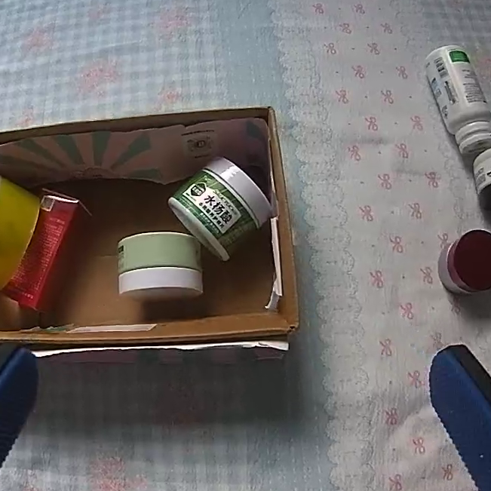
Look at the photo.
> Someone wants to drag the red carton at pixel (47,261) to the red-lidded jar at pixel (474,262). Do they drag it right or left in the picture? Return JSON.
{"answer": "right"}
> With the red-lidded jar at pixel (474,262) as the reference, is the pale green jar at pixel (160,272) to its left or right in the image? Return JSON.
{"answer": "left"}
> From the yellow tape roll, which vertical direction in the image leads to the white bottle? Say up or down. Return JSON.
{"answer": "up"}
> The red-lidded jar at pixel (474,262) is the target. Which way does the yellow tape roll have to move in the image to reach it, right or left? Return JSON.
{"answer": "right"}
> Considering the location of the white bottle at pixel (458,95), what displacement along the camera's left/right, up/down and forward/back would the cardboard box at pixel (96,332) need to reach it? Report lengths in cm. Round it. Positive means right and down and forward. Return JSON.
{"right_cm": 31, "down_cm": -19, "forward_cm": 8}
